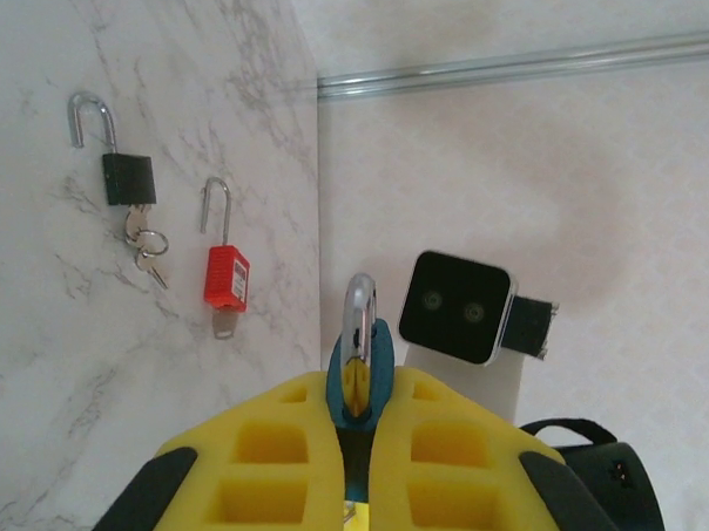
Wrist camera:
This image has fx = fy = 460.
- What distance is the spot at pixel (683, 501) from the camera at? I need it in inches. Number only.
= 27.1
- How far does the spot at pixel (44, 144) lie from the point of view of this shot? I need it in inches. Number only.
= 8.1
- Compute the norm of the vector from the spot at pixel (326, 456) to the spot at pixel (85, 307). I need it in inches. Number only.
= 8.2
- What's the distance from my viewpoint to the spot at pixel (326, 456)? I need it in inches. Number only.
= 2.5
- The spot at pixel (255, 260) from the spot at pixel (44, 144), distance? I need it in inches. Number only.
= 10.8
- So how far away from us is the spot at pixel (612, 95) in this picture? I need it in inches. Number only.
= 32.0
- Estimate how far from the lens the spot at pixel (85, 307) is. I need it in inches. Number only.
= 8.9
